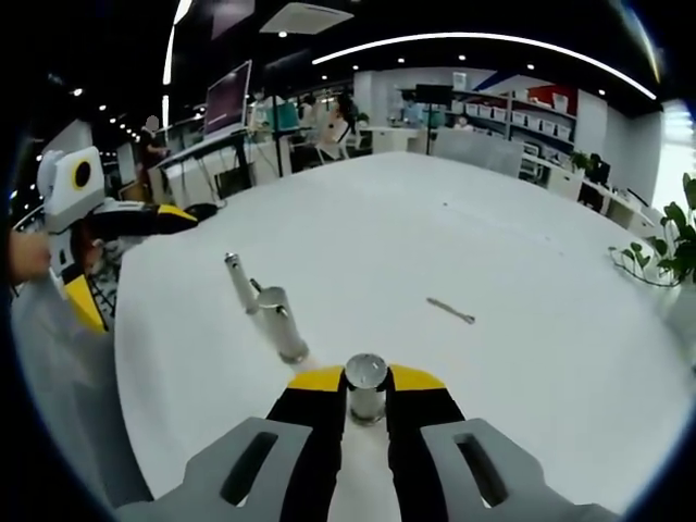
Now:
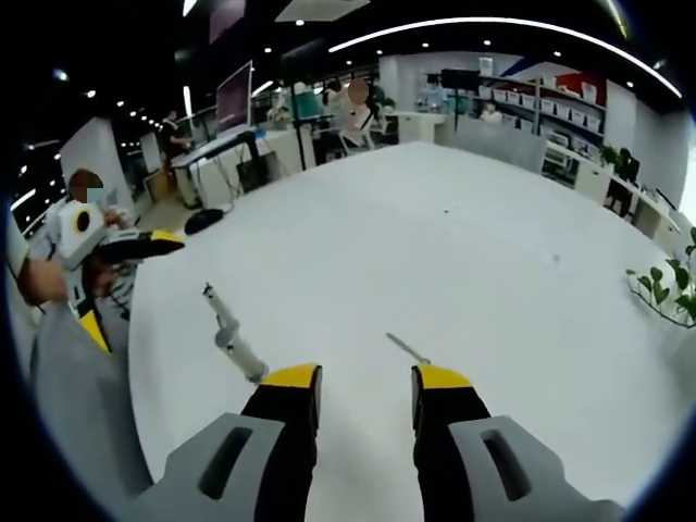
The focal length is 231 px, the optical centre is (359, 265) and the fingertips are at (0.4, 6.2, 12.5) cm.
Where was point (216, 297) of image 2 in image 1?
[240, 267]
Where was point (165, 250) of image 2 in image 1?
[171, 229]
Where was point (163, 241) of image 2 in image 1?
[172, 216]
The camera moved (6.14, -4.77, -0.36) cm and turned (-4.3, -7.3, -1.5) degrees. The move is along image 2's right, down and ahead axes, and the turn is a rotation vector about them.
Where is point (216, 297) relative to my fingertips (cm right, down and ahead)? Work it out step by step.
In image 1: (240, 267)
Lens distortion: too large to triangulate
Depth ≈ 20.3 cm
Right of the camera ≈ -14.6 cm
Down from the camera ≈ 3.3 cm
Offset = (right, down, depth) − fingertips = (-14.6, 3.3, 20.3) − (0.4, 6.2, 12.5) = (-15.0, -2.9, 7.8) cm
Between the fingers? no
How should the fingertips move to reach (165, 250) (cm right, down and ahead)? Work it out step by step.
In image 1: (171, 229)
Lens distortion: too large to triangulate
Depth ≈ 20.5 cm
Right of the camera ≈ -23.3 cm
Down from the camera ≈ -1.8 cm
Offset = (right, down, depth) − fingertips = (-23.3, -1.8, 20.5) − (0.4, 6.2, 12.5) = (-23.7, -8.0, 8.0) cm
Between the fingers? no
